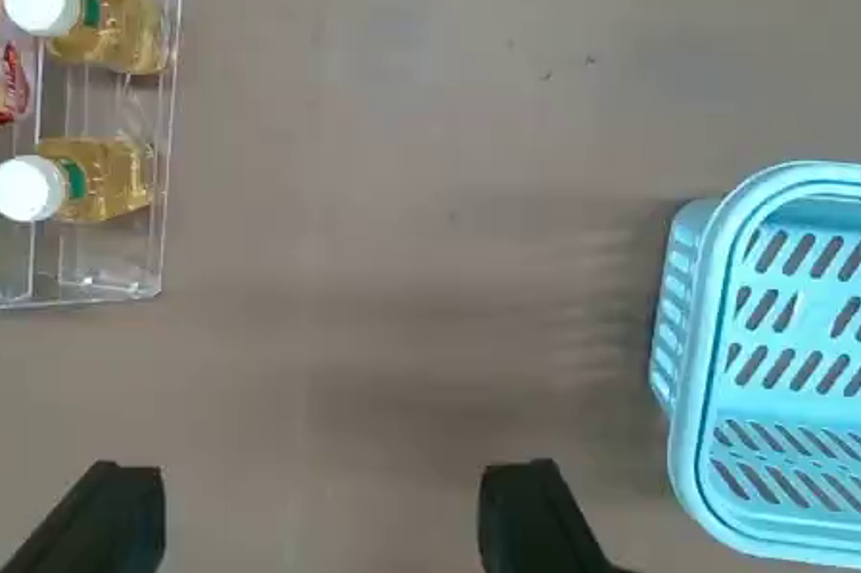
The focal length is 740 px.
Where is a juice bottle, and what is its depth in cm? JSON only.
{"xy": [81, 183], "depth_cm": 49.5}
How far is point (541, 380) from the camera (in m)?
0.615
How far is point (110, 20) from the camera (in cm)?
49.7
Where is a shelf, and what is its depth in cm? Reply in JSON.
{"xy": [121, 284], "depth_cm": 62.4}
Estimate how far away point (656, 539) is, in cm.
62.7
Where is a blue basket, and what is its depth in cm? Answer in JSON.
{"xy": [827, 361], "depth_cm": 59.9}
